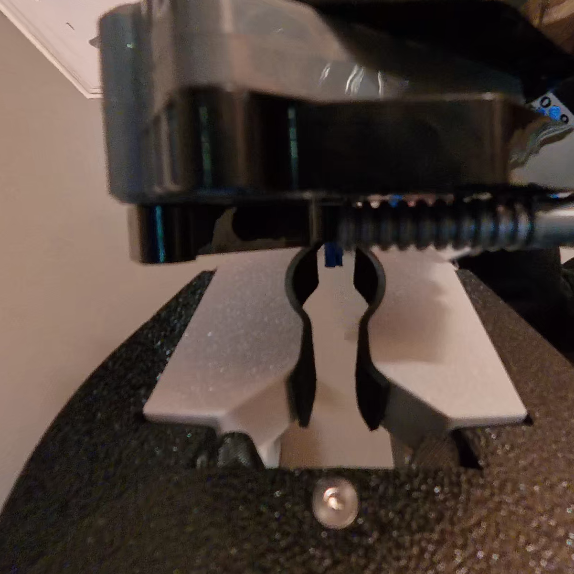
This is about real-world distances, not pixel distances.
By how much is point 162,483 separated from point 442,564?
38mm

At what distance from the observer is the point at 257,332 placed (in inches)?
3.26

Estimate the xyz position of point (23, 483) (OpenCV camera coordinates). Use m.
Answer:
(-0.037, 0.027, 0.066)

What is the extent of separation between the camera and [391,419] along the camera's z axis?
0.07 meters

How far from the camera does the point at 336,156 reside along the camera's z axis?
47mm

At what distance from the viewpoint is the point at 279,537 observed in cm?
5.2

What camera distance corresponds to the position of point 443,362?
72 mm

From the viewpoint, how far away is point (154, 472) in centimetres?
6.4

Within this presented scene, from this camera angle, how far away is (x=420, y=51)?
0.161 feet

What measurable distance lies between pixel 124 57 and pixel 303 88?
0.03m

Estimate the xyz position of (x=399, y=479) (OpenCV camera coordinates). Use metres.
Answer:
(0.016, 0.026, 0.054)

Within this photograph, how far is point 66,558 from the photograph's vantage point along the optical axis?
5.4 centimetres

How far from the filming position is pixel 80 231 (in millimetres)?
165

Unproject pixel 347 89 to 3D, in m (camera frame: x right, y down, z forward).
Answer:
(0.008, -0.026, 0.047)
